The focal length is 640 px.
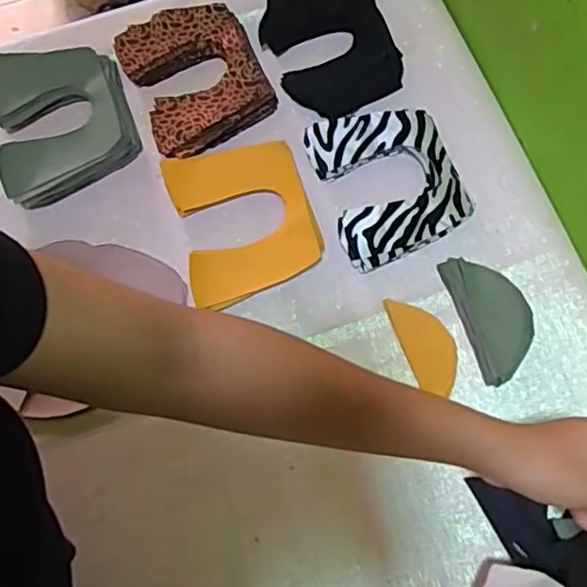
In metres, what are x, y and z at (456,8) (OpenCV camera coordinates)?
(0.184, -0.323, 0.706)

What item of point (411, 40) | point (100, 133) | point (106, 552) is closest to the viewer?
point (106, 552)

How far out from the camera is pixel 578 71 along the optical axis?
1.726 feet

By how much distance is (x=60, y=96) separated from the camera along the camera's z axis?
2.147 feet

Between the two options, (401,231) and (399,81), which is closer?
(401,231)

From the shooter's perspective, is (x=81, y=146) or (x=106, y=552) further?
(x=81, y=146)

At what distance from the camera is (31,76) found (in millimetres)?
644

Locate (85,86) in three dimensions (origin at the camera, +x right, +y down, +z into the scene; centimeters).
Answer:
(-21.4, -21.3, 64.0)

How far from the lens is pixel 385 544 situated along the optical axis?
546 millimetres

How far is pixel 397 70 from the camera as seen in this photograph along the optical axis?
662mm

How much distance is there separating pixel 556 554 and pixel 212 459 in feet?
0.95

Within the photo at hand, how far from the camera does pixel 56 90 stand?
649mm

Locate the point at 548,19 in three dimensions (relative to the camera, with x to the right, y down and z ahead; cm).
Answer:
(21.9, -23.5, 53.9)

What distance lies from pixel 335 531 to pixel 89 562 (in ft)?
0.68

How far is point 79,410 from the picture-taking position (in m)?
0.58

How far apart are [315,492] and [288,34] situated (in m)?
0.47

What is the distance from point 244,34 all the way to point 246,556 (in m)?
0.51

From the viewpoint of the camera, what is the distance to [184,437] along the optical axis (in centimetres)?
57.4

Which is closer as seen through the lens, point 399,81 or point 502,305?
point 502,305

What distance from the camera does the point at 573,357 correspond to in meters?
0.59

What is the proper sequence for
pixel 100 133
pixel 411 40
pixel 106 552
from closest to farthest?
1. pixel 106 552
2. pixel 100 133
3. pixel 411 40

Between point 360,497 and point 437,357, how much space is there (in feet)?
0.46

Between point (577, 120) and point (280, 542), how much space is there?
44.1 centimetres
